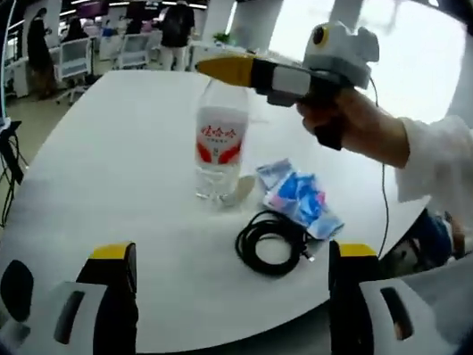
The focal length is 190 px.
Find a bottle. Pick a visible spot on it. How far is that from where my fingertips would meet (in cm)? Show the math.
Where the fingertips would meet: at (221, 237), depth ≈ 12.4 cm
Bottle: at (222, 109), depth ≈ 17.2 cm
Forward = object depth - fingertip depth = 17.2 - 12.4 = 4.8 cm
Right of the fingertips ≈ 0.0 cm
Down from the fingertips ≈ -10.2 cm
Straight-line distance = √(forward² + right² + down²) = √(4.8² + 0.0² + (-10.2)²) = 11.3 cm
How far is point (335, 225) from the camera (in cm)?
32.7
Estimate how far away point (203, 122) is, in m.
0.18
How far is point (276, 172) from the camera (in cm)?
43.1
